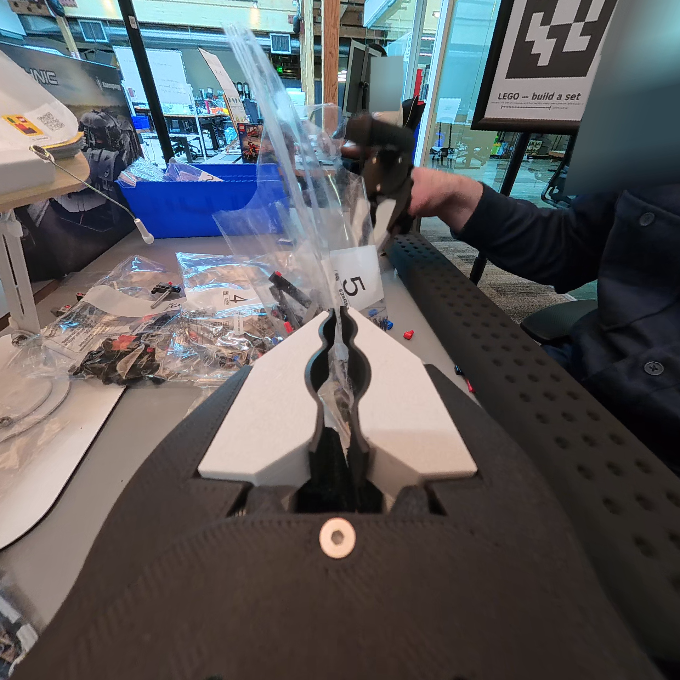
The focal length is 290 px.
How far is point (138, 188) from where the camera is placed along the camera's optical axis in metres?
0.498

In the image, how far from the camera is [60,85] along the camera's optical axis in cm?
42.7

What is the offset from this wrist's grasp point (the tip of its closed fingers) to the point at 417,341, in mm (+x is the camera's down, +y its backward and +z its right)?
(17, -184, 91)

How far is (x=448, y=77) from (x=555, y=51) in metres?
4.129

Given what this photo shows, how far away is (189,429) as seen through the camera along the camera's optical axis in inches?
2.88

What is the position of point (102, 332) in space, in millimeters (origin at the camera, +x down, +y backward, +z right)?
(-8, -307, -256)

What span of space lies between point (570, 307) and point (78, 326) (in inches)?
31.05

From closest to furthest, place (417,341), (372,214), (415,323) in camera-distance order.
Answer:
(417,341) < (415,323) < (372,214)

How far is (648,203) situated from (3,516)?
1.973 ft

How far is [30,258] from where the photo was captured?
398 millimetres

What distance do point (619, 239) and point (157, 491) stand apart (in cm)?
48.2

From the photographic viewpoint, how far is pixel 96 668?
0.037 meters

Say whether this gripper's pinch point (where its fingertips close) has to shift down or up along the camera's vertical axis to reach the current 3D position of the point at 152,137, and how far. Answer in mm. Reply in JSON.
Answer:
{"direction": "up", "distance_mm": 2941}

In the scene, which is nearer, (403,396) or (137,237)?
(403,396)

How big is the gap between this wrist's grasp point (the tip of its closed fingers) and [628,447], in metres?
0.244

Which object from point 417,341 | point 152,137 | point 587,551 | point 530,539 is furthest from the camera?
point 152,137

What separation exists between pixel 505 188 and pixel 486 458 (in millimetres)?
887

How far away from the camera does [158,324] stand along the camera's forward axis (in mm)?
313

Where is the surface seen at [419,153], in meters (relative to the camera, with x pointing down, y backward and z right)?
(-2.553, -3.906, 1.089)

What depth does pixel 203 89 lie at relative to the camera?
192.29 inches

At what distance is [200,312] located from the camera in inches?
11.65

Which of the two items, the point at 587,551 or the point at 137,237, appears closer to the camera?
the point at 587,551

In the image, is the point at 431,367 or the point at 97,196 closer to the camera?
the point at 431,367

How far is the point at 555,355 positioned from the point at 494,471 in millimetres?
519

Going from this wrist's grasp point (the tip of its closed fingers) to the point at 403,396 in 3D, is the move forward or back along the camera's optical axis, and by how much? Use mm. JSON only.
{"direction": "back", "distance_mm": 69}

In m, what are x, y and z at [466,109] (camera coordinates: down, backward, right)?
(-3.045, -3.765, 1.676)

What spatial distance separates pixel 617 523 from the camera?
172 mm
